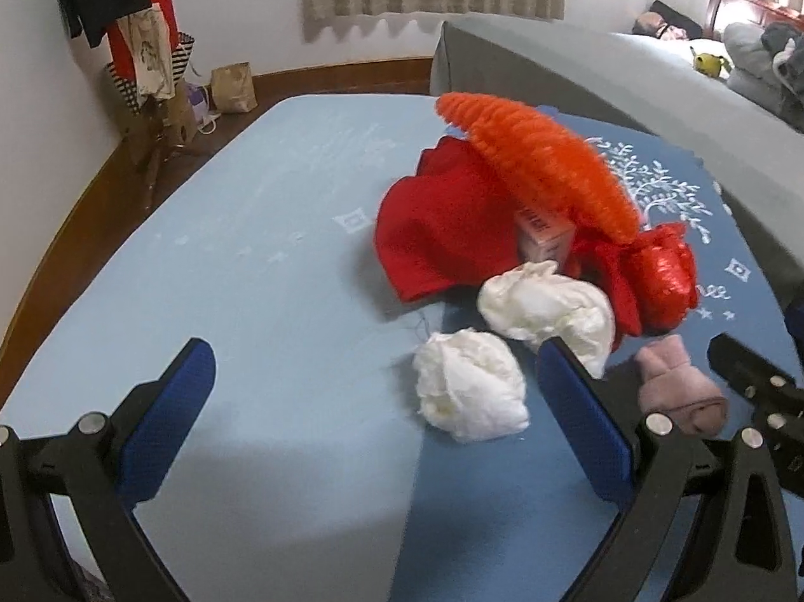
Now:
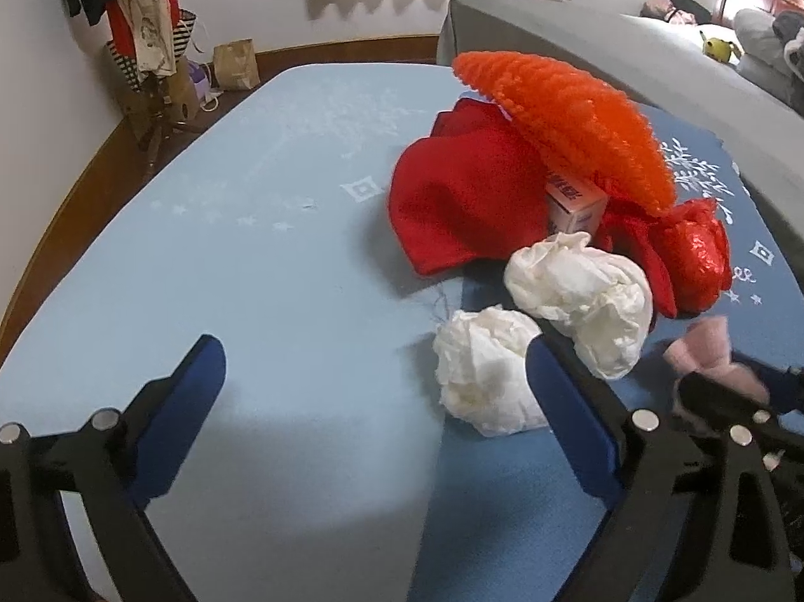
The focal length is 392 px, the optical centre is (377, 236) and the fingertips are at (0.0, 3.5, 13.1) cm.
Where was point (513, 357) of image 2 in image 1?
[480, 373]
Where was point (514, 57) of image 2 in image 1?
[489, 101]
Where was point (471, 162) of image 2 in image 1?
[449, 199]
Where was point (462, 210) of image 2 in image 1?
[439, 242]
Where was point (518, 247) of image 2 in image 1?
[491, 275]
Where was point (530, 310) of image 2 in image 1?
[501, 331]
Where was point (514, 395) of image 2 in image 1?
[481, 406]
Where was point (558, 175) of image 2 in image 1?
[529, 209]
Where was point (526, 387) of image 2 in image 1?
[493, 398]
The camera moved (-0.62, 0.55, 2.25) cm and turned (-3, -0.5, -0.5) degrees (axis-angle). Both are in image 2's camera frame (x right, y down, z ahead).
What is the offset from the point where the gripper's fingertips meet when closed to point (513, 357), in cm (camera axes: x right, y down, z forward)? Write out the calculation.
In image 1: (480, 373)
Lens distortion: too large to triangulate
Depth by eye ≈ 13.4 cm
Right of the camera ≈ 5.0 cm
Down from the camera ≈ 4.5 cm
From the fingertips = (right, down, depth) − fingertips = (5.0, 4.5, 13.4) − (0.0, 3.5, 13.1) = (5.0, 1.0, 0.3) cm
Between the fingers? no
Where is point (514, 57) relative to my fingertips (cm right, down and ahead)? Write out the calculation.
In image 1: (489, 101)
Lens distortion: too large to triangulate
Depth by eye ≈ 18.3 cm
Right of the camera ≈ 7.2 cm
Down from the camera ≈ -9.5 cm
From the fingertips = (right, down, depth) − fingertips = (7.2, -9.5, 18.3) − (0.0, 3.5, 13.1) = (7.2, -13.0, 5.2) cm
Between the fingers? no
